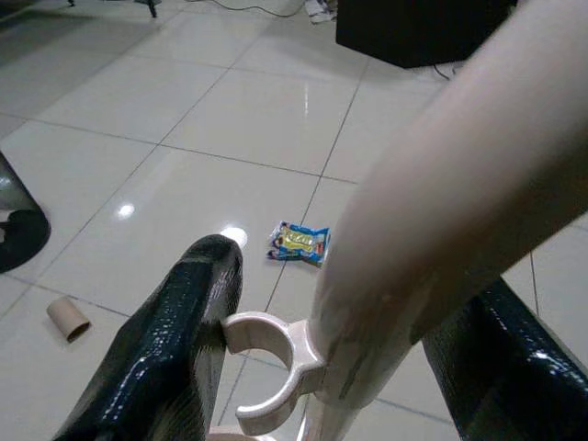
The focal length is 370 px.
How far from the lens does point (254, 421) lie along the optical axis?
0.075 meters

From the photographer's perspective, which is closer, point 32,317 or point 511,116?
point 511,116

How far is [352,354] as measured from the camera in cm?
7.3

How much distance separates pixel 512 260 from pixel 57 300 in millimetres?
930

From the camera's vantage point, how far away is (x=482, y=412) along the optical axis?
0.068 metres

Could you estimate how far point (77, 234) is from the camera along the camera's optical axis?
0.948m

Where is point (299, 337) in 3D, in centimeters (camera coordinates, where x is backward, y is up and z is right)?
(-8.0, -2.6, 0.1)

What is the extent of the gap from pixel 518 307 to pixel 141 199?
1.058 metres

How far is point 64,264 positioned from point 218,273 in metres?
0.974

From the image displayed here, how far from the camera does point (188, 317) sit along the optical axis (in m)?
0.064

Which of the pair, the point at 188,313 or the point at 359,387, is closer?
the point at 188,313

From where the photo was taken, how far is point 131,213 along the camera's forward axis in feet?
3.241

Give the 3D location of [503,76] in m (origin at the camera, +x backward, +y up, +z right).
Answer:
(-0.054, 0.020, 0.030)

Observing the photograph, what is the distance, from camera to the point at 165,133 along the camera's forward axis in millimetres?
1218

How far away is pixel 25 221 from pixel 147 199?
27.8 centimetres

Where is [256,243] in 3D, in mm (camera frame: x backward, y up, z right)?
(-907, -61, -90)

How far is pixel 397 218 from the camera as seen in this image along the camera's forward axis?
0.061 metres

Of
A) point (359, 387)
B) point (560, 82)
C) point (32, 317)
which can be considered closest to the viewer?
point (560, 82)

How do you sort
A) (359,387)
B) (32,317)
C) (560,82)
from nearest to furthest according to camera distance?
(560,82), (359,387), (32,317)

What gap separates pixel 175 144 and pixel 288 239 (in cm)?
53.7

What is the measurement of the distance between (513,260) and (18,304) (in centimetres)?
101.3

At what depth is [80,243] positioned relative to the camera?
0.929m
